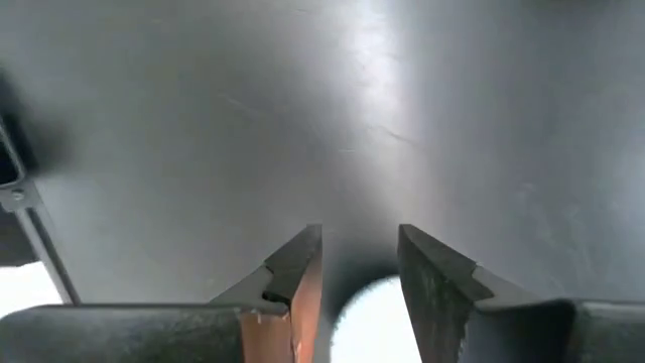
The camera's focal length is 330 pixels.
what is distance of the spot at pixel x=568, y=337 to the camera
Its depth is about 0.038 metres.
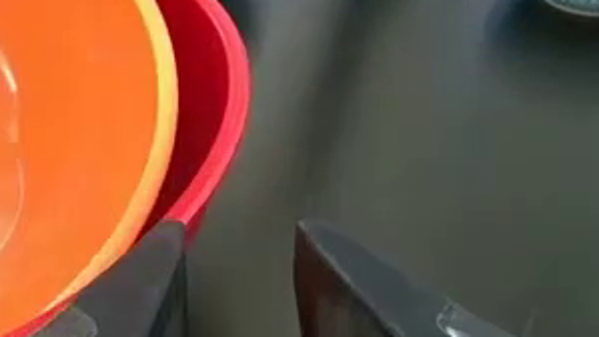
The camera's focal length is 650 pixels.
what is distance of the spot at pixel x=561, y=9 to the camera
Its depth is about 0.512 metres.
